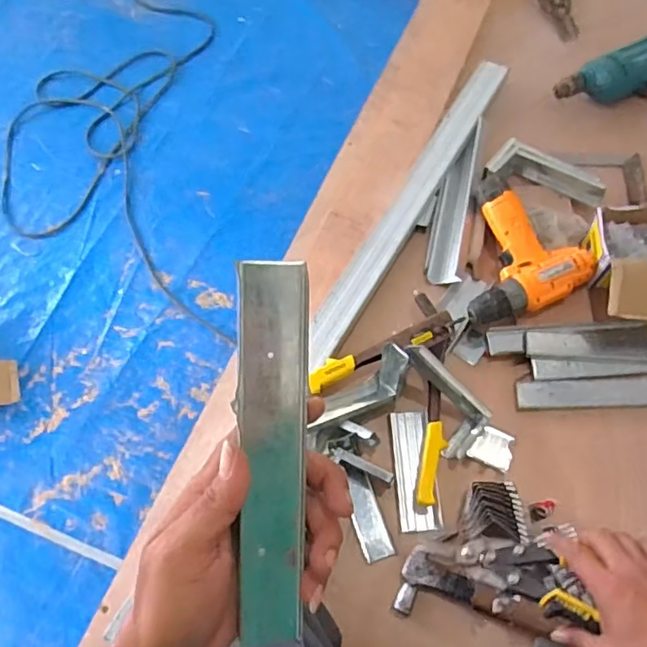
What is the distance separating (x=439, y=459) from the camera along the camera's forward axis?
715 millimetres

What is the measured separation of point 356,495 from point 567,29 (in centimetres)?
91.2

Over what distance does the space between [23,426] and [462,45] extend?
1385 mm

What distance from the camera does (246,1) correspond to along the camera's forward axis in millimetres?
2302

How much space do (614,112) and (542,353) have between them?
502mm

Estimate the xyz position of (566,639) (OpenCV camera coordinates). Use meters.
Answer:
(0.236, 0.307, 0.534)

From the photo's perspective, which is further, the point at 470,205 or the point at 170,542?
the point at 470,205

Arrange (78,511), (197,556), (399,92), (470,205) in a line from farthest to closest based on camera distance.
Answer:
1. (78,511)
2. (399,92)
3. (470,205)
4. (197,556)

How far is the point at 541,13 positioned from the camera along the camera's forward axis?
3.499ft

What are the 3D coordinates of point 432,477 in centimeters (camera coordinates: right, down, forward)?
(13.2, 18.6, 68.6)

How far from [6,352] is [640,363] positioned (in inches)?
62.76

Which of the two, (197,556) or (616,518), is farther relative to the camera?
(616,518)

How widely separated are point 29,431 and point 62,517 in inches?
10.00

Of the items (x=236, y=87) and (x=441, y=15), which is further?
(x=236, y=87)

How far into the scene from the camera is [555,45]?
104.6 centimetres

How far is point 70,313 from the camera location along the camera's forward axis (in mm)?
1714

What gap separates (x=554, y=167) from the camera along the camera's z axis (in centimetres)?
88.2

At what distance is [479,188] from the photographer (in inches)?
34.13

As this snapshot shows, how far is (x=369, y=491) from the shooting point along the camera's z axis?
709mm

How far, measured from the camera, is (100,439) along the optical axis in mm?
1530

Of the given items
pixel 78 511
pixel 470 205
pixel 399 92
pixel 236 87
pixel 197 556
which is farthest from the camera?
pixel 236 87

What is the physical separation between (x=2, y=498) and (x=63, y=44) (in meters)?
1.606

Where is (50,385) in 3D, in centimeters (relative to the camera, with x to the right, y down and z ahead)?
(-73.4, 16.9, 160.4)
